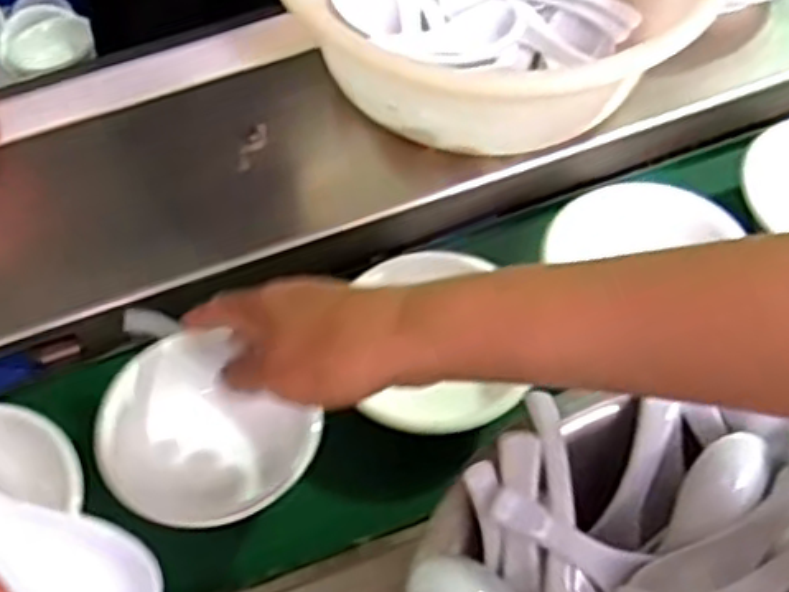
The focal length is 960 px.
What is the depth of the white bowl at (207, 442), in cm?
50.7
